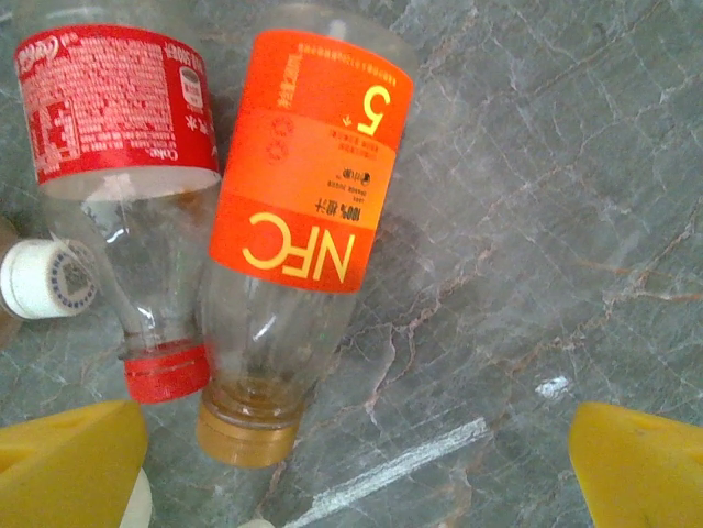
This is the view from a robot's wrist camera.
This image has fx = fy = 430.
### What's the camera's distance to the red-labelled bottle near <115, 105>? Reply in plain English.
Somewhere near 0.134 m.

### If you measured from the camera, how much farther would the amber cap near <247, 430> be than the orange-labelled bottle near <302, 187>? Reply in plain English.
My estimate is 0.022 m.

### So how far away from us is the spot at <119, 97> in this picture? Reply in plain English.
It's 0.135 m away.

